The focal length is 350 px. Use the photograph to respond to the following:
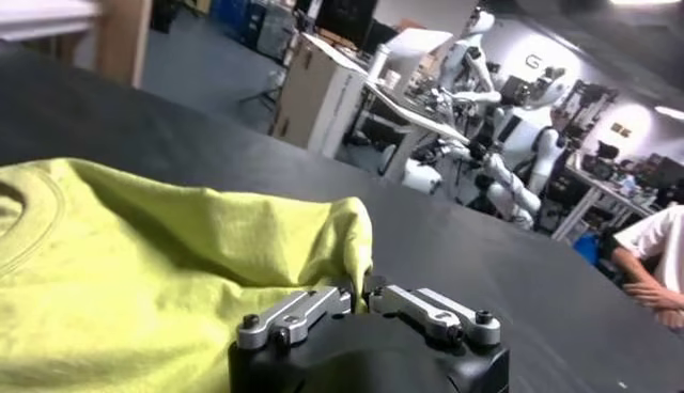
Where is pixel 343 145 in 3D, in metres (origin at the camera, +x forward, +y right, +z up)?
(3.542, 0.013, 0.522)

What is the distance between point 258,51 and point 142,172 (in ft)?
20.612

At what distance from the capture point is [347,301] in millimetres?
206

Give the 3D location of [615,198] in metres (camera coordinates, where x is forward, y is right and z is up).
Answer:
(3.184, 2.502, -0.005)

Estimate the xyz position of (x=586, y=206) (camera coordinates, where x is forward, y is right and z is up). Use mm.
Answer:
(3488, 2448, -91)

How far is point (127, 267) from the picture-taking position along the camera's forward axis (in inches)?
9.84

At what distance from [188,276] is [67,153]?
0.191 m

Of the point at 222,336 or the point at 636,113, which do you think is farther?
the point at 636,113

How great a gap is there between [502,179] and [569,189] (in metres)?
2.947

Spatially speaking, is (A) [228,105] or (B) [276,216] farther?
(A) [228,105]

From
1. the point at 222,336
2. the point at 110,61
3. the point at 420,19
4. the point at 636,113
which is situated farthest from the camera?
the point at 420,19

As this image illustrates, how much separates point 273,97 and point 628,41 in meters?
5.962

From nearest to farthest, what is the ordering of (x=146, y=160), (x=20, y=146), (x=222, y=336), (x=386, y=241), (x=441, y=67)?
(x=222, y=336) → (x=20, y=146) → (x=146, y=160) → (x=386, y=241) → (x=441, y=67)

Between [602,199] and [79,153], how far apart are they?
14.324 ft

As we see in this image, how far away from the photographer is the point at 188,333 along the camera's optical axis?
231mm

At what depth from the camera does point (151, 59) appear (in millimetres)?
3290

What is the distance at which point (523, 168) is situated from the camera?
200.5cm

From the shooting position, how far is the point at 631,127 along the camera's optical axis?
17.261 ft

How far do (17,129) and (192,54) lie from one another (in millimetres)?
4344

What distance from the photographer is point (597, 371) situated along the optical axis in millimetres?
402

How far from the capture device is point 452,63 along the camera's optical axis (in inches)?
111.20

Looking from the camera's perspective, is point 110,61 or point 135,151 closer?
point 135,151

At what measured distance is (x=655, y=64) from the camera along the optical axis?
5.423m
